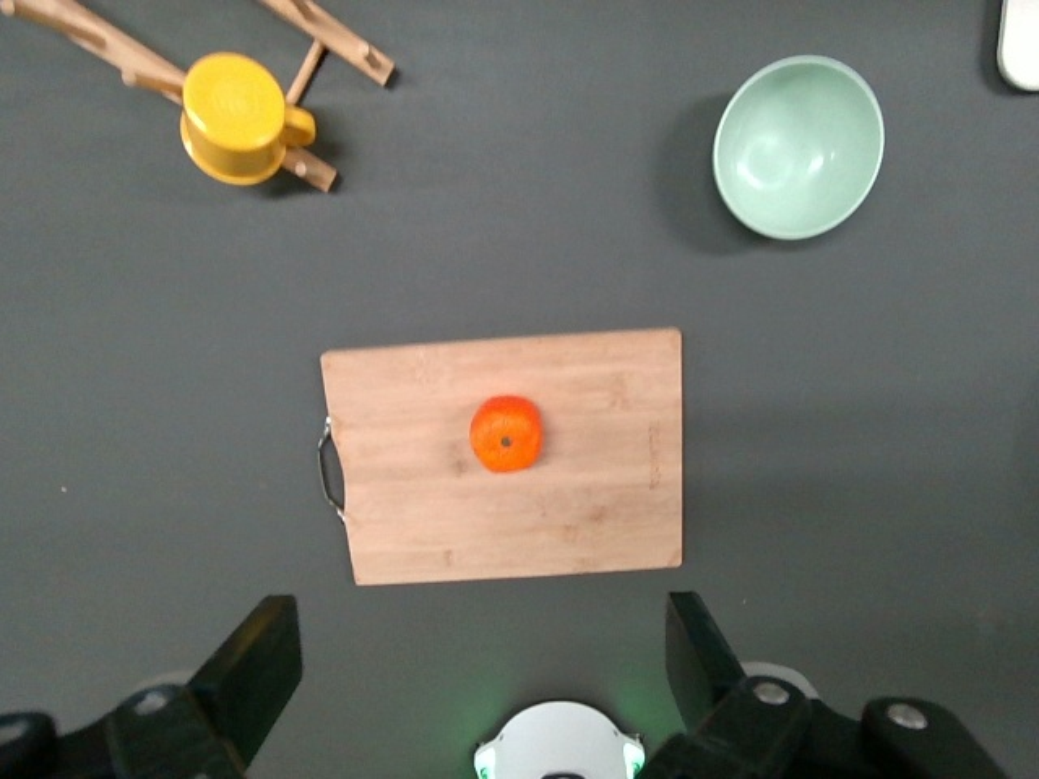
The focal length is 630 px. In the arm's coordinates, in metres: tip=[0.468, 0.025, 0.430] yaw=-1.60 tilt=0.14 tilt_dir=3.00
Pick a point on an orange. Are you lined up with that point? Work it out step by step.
Orange: pixel (507, 434)
Spot straight below the gripper: (519, 362)
Offset right in the picture ≈ -0.010 m
Offset up in the picture ≈ -0.052 m
Picture right, in the arm's axes = (cos(yaw), sin(yaw)) = (cos(-1.60), sin(-1.60)) = (-0.029, -1.000)
Picture up, in the arm's axes = (-sin(yaw), cos(yaw)) = (1.000, -0.029)
Move = offset right × picture right + offset up × picture up = -0.010 × (-0.029, -1.000) + (-0.052) × (1.000, -0.029) = (-0.052, 0.012) m
Goal = tip + move = (0.468, 0.025) + (-0.052, 0.012) = (0.416, 0.037) m
Distance to move = √((-0.052)² + 0.012²) = 0.053 m
Lined up (within 0.02 m)? 0.053 ≥ 0.02, so no
